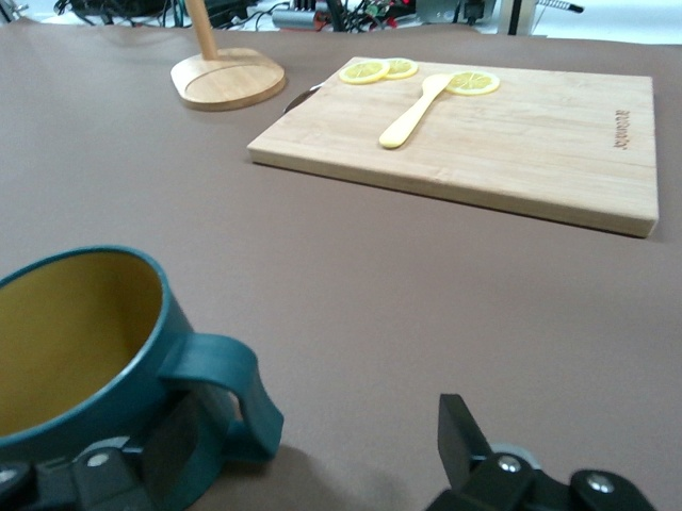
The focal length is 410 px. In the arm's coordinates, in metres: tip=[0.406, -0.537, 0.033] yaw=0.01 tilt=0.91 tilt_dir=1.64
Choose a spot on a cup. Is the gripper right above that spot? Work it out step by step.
Cup: pixel (80, 363)
Spot straight below the gripper: (330, 455)
Error right in the image ≈ -0.108 m
Error up in the image ≈ 0.027 m
Image right, in the arm's axes = (cos(yaw), sin(yaw)) = (cos(0.01), sin(0.01)) = (1.000, 0.010)
Image up, in the arm's axes = (-sin(yaw), cos(yaw)) = (-0.010, 1.000)
Move = error right × image right + error up × image up = -0.108 × (1.000, 0.010) + 0.027 × (-0.010, 1.000) = (-0.108, 0.026) m
New position = tip + move = (0.406, -0.537) + (-0.108, 0.026) = (0.298, -0.511) m
Distance to move = √((-0.108)² + 0.026²) = 0.111 m
Lined up (within 0.02 m)? 0.111 ≥ 0.02, so no
